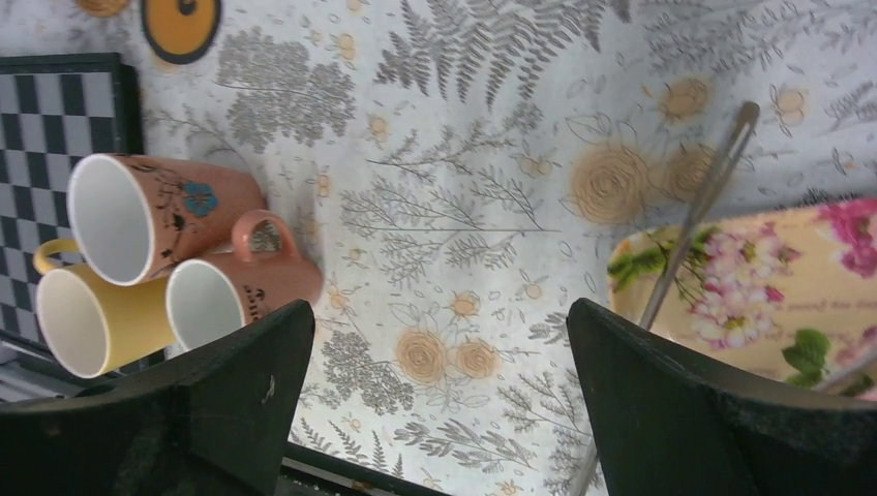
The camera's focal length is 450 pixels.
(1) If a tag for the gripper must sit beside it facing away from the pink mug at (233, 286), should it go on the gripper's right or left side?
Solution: right
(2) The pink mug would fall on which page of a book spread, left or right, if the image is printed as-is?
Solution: left
